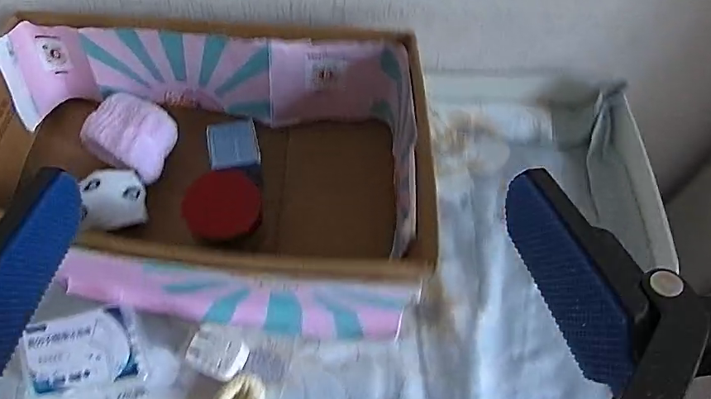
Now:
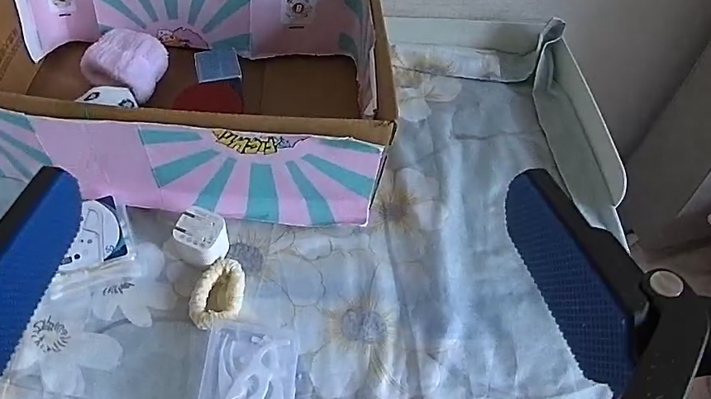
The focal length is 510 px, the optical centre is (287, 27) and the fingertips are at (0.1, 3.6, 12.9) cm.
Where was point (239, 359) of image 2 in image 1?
out of view
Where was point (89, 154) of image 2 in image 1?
[95, 265]
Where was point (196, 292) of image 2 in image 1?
out of view
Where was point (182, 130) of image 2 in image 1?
[195, 267]
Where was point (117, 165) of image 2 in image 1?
[125, 277]
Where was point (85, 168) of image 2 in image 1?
[90, 275]
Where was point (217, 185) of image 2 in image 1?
[235, 298]
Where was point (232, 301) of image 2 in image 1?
out of view
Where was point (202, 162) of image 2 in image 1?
[217, 285]
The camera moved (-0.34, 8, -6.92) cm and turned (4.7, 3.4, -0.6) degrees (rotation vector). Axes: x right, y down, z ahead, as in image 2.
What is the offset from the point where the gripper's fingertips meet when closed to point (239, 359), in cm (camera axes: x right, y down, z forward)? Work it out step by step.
In image 1: out of view, so can't triangulate
Depth by eye: about 26.2 cm
Right of the camera: about -2.9 cm
Down from the camera: about 20.2 cm
Offset = (right, down, depth) - fingertips = (-2.9, 20.2, 26.2) - (0.1, 3.6, 12.9) = (-3.0, 16.6, 13.3) cm
Is that point where the fingertips would close? no
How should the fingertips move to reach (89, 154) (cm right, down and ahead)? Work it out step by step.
In image 1: (95, 265)
Lens distortion: too large to triangulate
Depth by eye: about 31.4 cm
Right of the camera: about -13.2 cm
Down from the camera: about 8.5 cm
Offset = (right, down, depth) - fingertips = (-13.2, 8.5, 31.4) - (0.1, 3.6, 12.9) = (-13.3, 4.9, 18.5) cm
Is that point where the fingertips would close? no
